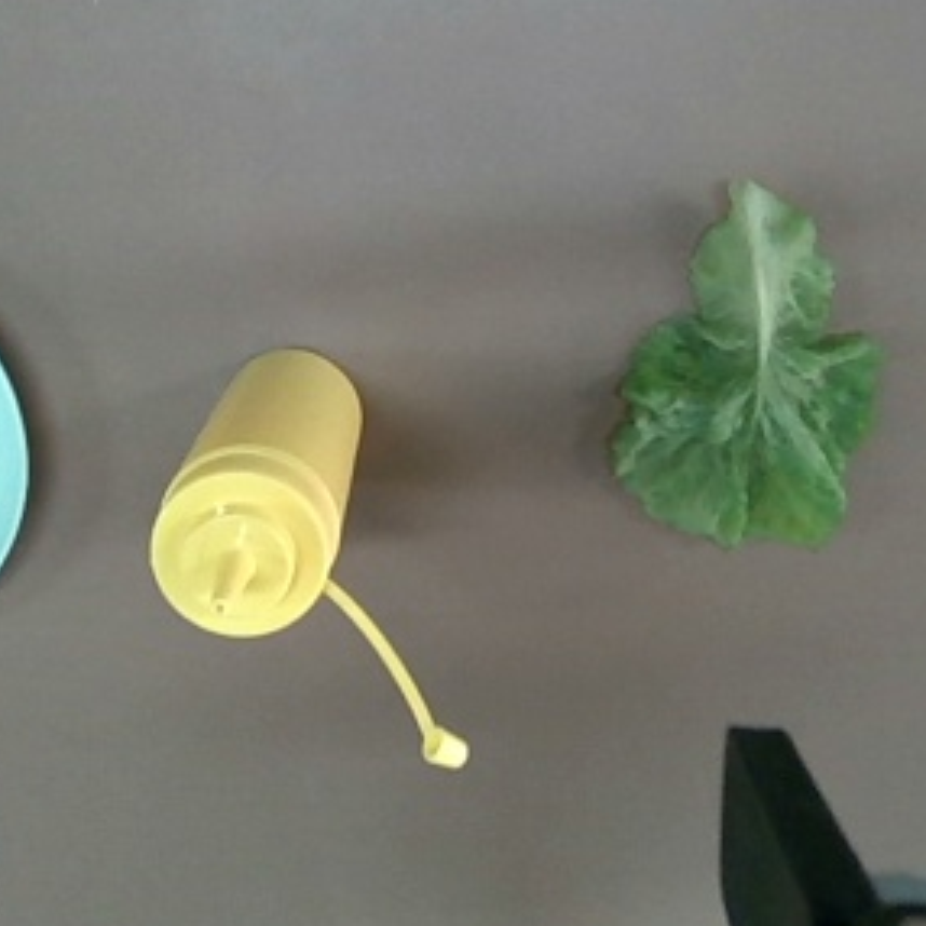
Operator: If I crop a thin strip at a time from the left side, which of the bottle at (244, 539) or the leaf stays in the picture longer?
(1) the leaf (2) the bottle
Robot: 1
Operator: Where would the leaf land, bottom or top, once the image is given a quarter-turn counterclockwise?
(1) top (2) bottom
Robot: 1
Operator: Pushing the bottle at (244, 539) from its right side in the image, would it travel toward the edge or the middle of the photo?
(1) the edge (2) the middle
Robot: 1
